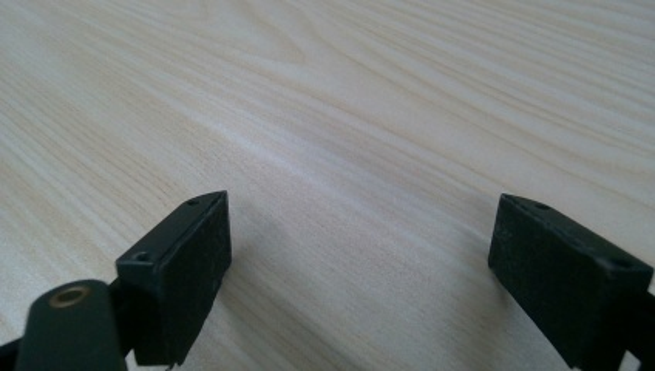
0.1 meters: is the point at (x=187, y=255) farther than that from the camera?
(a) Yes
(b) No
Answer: b
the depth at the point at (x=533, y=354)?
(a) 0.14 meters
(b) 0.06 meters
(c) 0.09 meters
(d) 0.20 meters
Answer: c
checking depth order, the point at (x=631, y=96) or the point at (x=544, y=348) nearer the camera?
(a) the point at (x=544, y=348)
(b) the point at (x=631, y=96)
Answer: a
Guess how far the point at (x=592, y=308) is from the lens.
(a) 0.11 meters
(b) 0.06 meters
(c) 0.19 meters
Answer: b
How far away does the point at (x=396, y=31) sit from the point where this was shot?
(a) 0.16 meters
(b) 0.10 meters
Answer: a
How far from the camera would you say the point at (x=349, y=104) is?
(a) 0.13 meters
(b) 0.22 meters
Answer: a
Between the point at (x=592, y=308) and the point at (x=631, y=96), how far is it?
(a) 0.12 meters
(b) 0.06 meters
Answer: a
